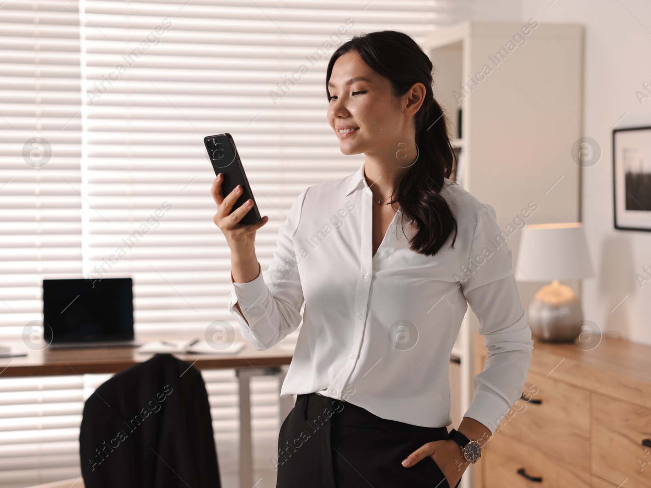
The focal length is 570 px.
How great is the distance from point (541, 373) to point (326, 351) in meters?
1.45

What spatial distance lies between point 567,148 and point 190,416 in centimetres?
221

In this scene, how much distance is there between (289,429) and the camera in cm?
119

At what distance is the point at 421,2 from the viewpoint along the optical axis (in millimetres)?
3221

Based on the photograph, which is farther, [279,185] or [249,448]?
[279,185]

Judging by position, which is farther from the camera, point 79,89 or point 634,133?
point 79,89

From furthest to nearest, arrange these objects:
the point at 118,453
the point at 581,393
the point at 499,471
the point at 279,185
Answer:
the point at 279,185, the point at 499,471, the point at 581,393, the point at 118,453

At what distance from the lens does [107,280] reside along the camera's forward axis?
103 inches

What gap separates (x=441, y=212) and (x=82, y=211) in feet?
7.48

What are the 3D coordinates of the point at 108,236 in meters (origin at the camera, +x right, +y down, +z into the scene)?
(-1.12, -0.04, 2.92)

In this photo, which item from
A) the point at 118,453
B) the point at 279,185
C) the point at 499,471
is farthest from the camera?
the point at 279,185

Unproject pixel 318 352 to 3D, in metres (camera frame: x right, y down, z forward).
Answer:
(-0.02, 0.23, 1.19)

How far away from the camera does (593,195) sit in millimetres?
2687

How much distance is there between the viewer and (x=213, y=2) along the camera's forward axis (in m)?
2.99

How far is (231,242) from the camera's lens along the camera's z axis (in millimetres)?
1159

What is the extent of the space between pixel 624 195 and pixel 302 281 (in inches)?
71.8

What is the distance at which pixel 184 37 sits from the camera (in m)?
2.98

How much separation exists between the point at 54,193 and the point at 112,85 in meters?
0.63

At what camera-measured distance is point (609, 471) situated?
6.62 feet

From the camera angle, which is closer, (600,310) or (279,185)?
(600,310)

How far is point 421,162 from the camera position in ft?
4.20

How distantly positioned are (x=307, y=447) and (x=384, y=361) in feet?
0.77

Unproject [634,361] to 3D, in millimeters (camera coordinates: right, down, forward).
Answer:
(1132, 431, 2125)
